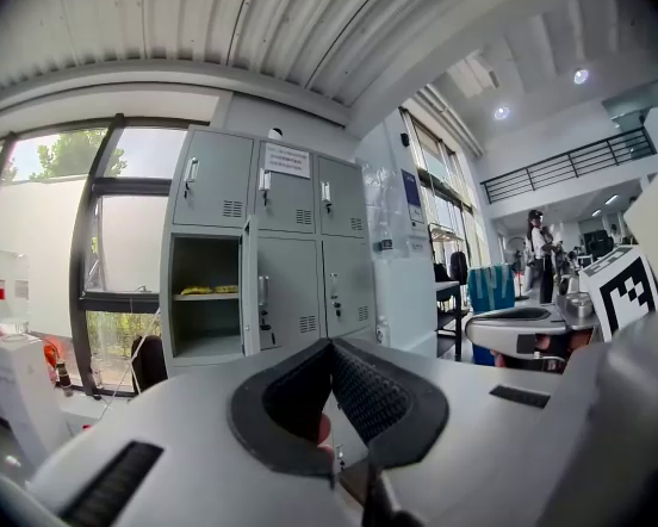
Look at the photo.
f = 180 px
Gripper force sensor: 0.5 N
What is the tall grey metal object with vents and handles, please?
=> A locker cabinet.
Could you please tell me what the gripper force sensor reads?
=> 0.5 N
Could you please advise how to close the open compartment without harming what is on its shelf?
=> Swing it shut gently, keeping the contents clear.
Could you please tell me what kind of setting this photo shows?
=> An indoor workspace with large windows.
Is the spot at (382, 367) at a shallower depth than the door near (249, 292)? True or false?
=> True
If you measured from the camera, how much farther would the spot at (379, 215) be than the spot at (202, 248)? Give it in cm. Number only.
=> 32.6
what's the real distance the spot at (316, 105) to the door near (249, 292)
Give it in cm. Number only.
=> 176.5
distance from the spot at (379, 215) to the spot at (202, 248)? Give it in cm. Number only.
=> 102.2
